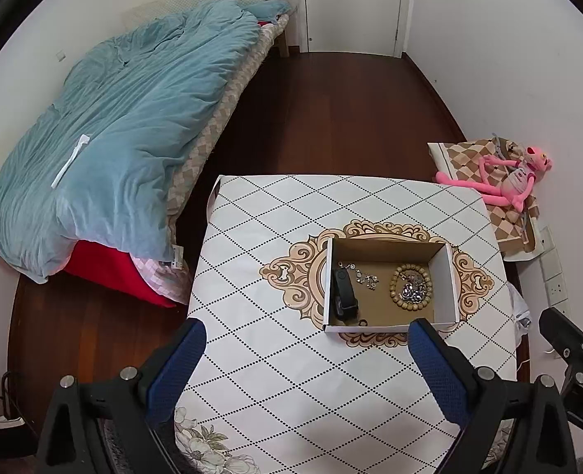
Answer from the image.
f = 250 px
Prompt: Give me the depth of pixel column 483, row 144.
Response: 73.1 centimeters

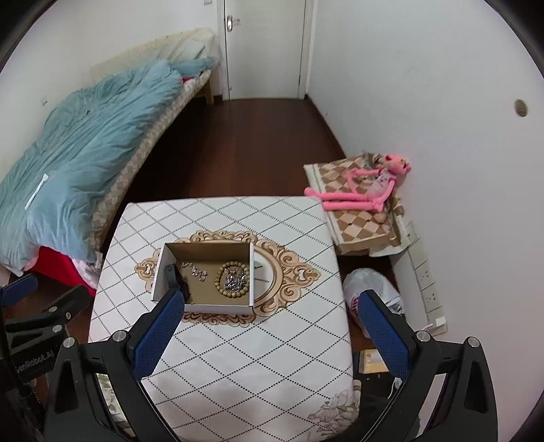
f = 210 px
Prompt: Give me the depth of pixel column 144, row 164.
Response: 131.2 centimeters

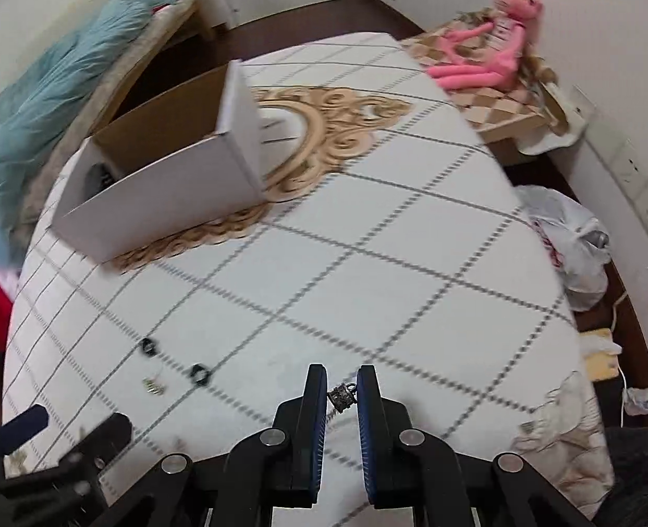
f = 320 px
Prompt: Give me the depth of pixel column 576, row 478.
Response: 10.1 centimeters

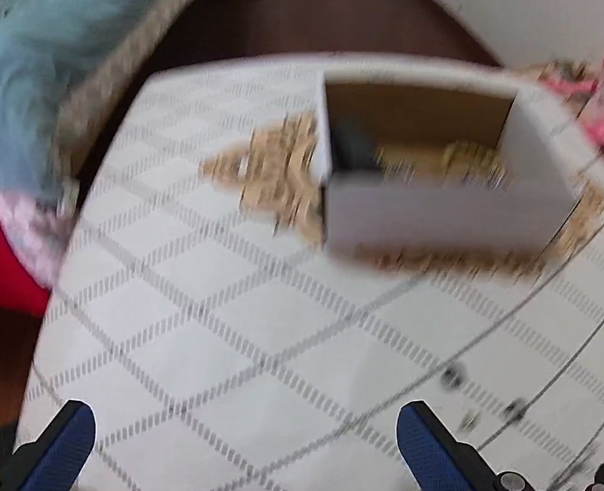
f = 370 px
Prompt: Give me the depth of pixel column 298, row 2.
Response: 173.8 centimeters

